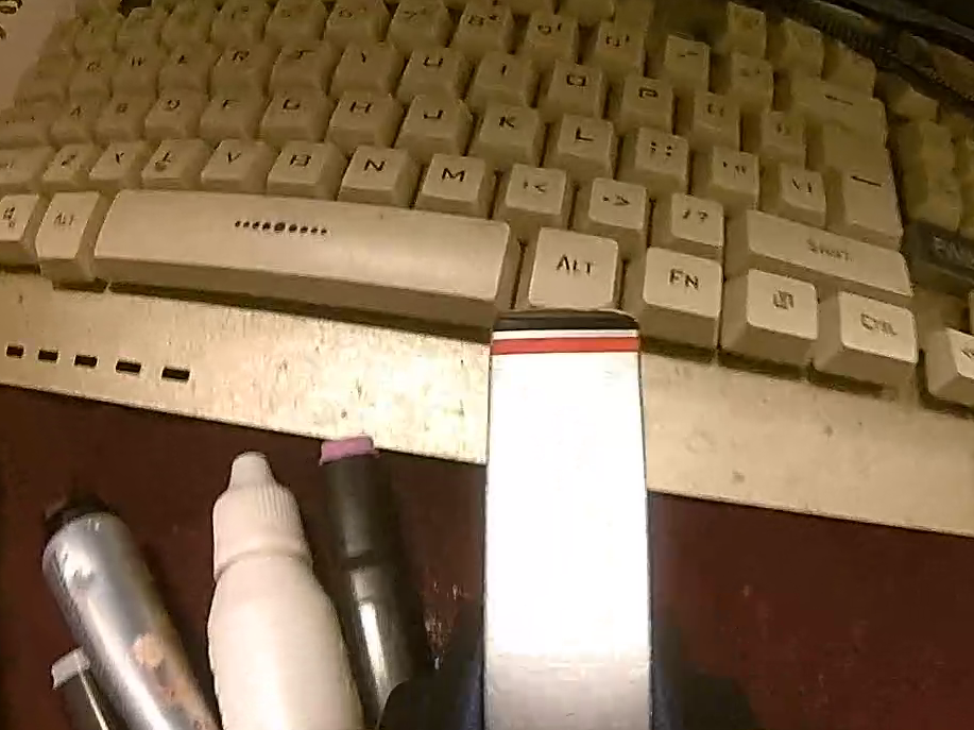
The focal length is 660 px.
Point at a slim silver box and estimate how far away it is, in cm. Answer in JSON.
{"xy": [567, 569], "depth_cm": 10.3}
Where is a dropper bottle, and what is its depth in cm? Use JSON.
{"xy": [273, 611], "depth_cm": 10.5}
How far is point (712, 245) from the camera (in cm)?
13.9
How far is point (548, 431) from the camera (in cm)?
11.1
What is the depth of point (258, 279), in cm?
13.0
